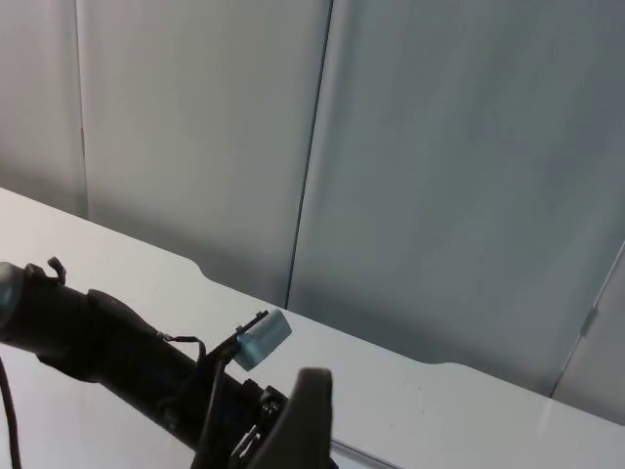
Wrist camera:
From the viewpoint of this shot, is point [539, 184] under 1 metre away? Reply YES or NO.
YES.
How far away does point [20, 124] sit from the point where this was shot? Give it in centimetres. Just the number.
101
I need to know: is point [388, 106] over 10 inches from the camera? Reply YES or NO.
YES.
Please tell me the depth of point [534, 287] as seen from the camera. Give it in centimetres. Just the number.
74
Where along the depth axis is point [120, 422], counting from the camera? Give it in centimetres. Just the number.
63
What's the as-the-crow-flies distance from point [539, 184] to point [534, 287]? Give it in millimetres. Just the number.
136
